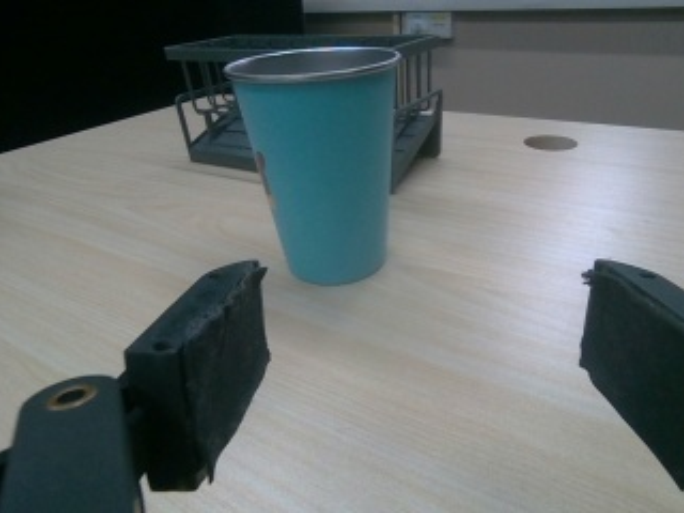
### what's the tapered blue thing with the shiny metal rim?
It's a cup.

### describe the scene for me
A blue cup with a metal rim stands on a light wood-grain table, with a dark slatted rack behind it. Two dark gripper fingers come in from the left and right edges. The background has a grey-brown wall on the right and a black area at the upper left.

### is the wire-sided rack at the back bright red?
No, the rack is a dark grey-green.

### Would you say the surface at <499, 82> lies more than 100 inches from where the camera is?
Nope.

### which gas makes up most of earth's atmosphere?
nitrogen

